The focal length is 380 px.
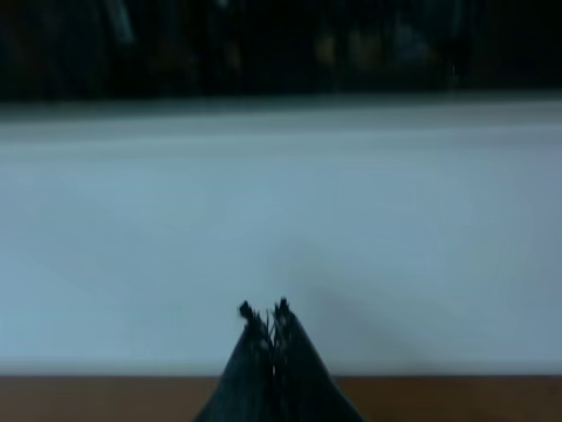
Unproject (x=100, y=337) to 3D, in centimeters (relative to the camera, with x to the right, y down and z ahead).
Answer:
(-25.3, 17.6, 51.8)

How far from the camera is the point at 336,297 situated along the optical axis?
484mm

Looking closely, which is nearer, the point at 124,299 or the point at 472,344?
the point at 124,299

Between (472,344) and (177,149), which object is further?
(472,344)

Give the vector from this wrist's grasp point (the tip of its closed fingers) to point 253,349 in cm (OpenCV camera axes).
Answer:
(0.0, -0.7, -2.0)

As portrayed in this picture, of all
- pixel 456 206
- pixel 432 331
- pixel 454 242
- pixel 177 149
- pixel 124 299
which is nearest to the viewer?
pixel 177 149

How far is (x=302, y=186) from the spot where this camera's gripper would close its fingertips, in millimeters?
308

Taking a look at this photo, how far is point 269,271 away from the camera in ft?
1.504

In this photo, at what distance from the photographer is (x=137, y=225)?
0.417m

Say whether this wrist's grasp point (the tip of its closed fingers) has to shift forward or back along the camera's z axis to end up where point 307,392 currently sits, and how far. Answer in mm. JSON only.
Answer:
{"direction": "back", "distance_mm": 35}

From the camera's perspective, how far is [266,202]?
40.4 cm

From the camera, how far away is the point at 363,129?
1.176ft

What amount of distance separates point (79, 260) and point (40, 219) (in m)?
0.066

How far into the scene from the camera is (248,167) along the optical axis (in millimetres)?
380

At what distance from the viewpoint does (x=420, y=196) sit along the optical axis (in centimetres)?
40.6

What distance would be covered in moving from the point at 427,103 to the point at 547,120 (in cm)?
10.8

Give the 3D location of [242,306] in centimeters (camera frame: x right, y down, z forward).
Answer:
(-4.9, 12.2, 48.4)

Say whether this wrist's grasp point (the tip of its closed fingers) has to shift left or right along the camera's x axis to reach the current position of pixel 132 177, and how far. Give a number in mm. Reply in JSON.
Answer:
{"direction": "left", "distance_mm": 148}

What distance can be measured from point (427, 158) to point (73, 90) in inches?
15.78

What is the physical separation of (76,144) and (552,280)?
0.564 meters

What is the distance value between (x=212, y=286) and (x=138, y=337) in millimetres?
147

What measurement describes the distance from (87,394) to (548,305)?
0.628m

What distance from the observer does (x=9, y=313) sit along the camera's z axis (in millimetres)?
491

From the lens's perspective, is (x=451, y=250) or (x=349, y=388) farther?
(x=349, y=388)

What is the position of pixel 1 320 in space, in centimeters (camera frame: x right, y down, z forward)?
(-38.3, 15.0, 49.7)

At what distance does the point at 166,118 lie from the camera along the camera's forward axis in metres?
0.358

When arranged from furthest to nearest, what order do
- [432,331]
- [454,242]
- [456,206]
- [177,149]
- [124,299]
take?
[432,331] → [124,299] → [454,242] → [456,206] → [177,149]
